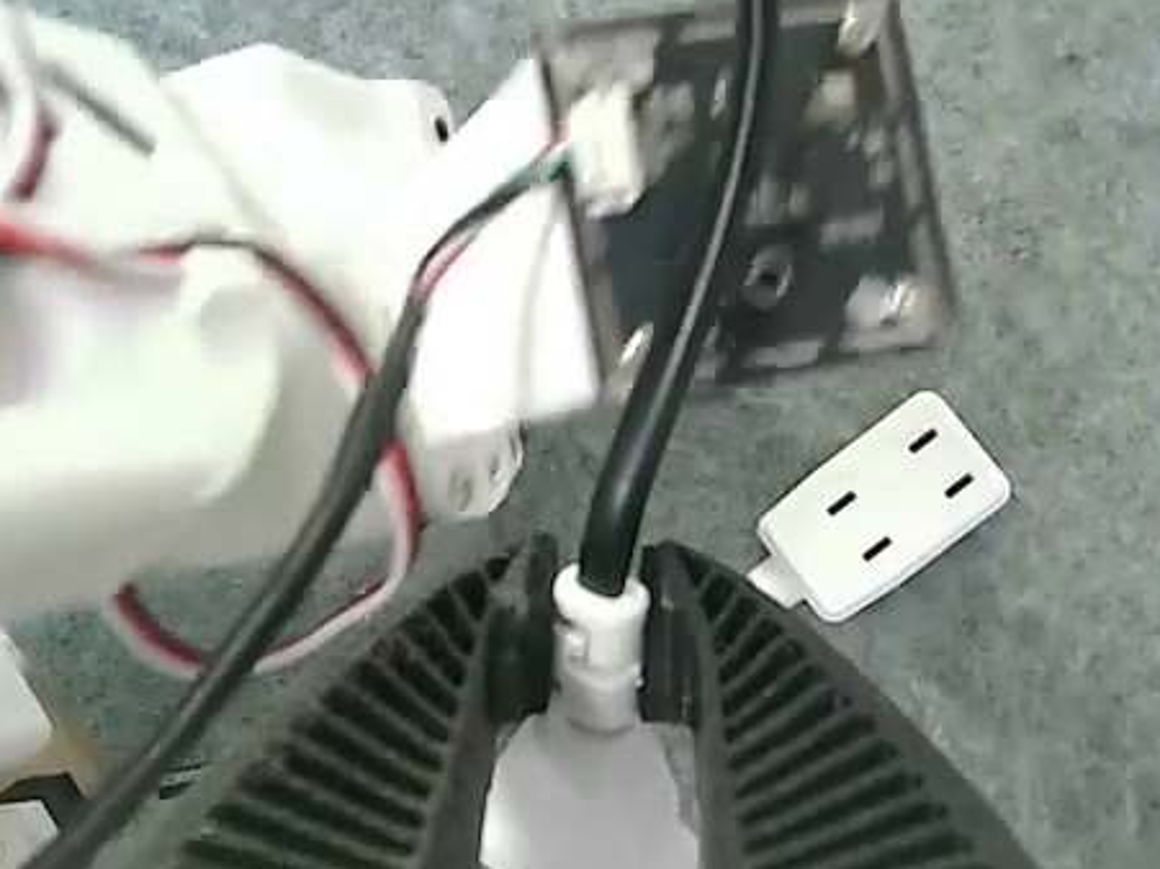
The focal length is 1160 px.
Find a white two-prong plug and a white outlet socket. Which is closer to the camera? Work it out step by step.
White two-prong plug: at (585, 800), depth ≈ 13.1 cm
White outlet socket: at (891, 507), depth ≈ 24.5 cm
Depths: 13.1 < 24.5
Answer: white two-prong plug
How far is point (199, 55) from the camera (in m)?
0.277
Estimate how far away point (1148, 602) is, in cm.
26.5
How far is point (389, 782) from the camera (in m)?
0.092
